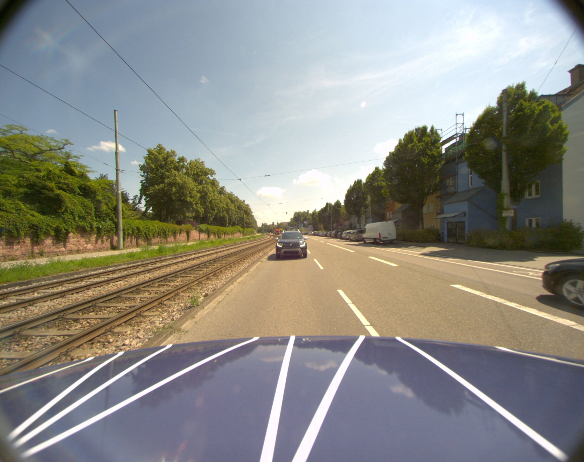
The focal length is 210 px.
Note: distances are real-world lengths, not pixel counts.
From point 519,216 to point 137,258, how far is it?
27.2 m

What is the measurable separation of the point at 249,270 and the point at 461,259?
1210 centimetres

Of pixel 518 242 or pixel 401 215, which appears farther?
pixel 401 215

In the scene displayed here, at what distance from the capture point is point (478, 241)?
15282 millimetres

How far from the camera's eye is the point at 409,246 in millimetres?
20309

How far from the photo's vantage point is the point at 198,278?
8.13 m

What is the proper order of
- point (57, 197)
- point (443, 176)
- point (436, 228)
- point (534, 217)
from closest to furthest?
point (57, 197) → point (534, 217) → point (443, 176) → point (436, 228)

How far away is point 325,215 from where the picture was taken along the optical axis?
244ft

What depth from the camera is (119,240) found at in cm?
1702

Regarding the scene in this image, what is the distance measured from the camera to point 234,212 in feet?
229

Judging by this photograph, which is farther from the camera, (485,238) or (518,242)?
(485,238)

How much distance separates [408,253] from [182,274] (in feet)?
49.0

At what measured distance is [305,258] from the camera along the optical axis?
12510 millimetres

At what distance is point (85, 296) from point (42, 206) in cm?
1284

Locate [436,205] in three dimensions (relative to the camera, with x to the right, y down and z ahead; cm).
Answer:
(1795, -345, 2577)

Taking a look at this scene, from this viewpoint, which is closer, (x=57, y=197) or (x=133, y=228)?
(x=57, y=197)

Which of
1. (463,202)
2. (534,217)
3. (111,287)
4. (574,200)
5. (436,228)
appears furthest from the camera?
(436,228)

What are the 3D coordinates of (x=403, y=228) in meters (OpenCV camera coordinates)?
(15.04, -0.61, 28.04)

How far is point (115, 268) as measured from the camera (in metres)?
9.65

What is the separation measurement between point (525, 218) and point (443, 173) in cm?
896

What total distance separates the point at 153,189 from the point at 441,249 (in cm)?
3591

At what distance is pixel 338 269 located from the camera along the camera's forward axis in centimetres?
874

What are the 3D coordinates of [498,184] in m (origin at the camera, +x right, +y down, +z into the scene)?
(15.17, -3.55, 15.11)
